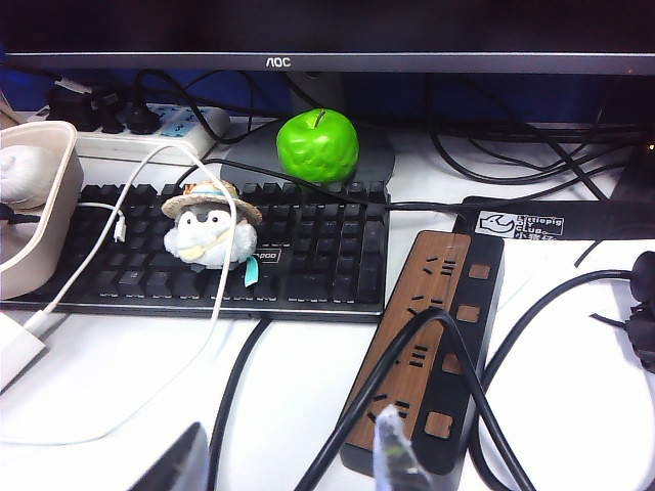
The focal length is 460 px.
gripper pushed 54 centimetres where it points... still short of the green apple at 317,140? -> no
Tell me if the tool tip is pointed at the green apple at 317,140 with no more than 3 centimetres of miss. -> no
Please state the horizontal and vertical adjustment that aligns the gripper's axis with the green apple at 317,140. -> left 1.3 centimetres / down 6.2 centimetres
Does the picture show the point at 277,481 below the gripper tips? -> yes
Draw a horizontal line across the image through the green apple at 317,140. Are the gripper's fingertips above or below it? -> below
